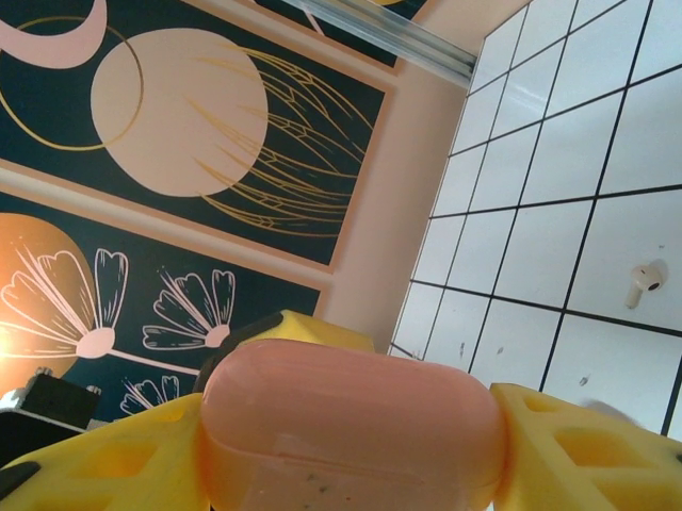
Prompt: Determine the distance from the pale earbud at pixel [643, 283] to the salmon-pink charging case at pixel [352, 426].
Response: 0.299 m

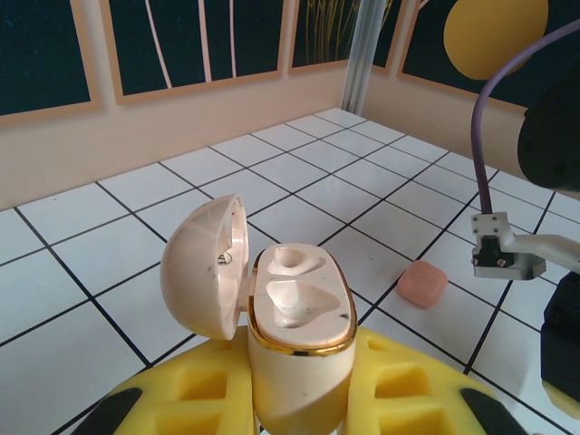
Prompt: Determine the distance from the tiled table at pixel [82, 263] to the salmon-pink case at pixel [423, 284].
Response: 0.363 m

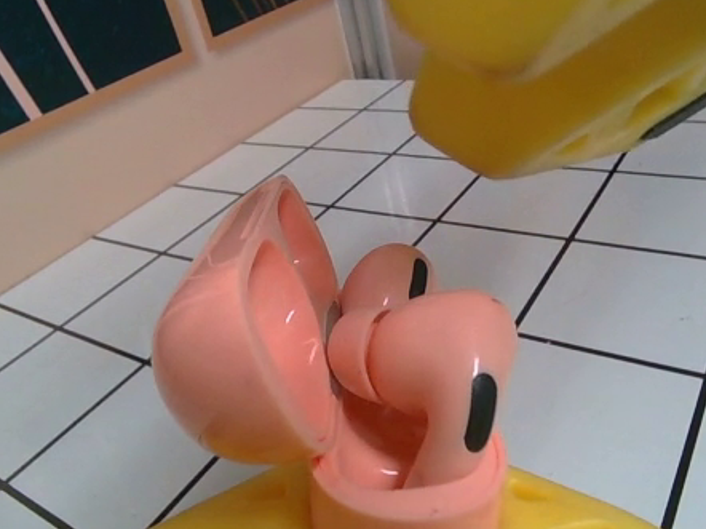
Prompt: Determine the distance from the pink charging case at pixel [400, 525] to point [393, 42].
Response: 0.823 m

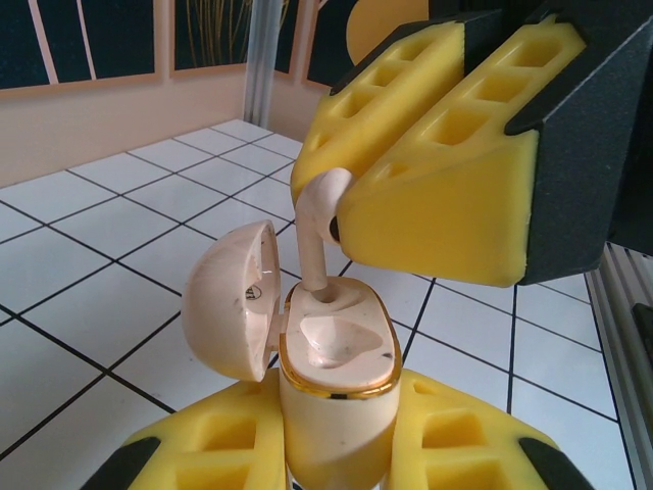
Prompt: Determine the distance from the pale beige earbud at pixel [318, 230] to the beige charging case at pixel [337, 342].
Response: 0.025 m

